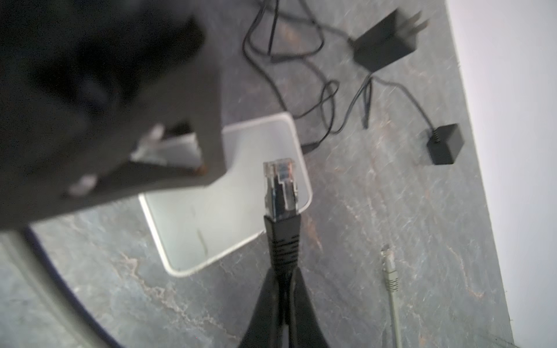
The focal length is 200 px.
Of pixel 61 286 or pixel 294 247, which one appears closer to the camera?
pixel 294 247

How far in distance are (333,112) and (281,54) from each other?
7.1cm

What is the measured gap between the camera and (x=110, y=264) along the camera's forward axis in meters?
0.11

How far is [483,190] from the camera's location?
386 mm

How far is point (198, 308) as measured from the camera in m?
0.13

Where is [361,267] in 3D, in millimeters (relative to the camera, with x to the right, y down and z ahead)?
(85, 100, 208)

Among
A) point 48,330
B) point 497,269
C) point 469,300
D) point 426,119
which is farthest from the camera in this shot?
point 497,269

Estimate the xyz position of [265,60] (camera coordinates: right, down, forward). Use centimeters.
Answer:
(-1.4, -8.3, 16.2)

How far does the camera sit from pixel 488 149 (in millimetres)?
375

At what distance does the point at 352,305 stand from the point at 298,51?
23.9 centimetres

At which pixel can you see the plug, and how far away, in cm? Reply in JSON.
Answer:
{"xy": [280, 186], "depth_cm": 7.2}

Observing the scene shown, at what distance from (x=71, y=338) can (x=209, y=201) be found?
9.2 centimetres

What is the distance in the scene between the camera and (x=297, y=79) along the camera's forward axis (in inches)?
6.98

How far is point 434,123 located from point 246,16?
11.97 inches

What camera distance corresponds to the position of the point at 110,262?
10.9cm

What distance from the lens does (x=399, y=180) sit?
0.814 ft

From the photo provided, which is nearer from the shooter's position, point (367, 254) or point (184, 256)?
point (184, 256)

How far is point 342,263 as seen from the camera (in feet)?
0.64
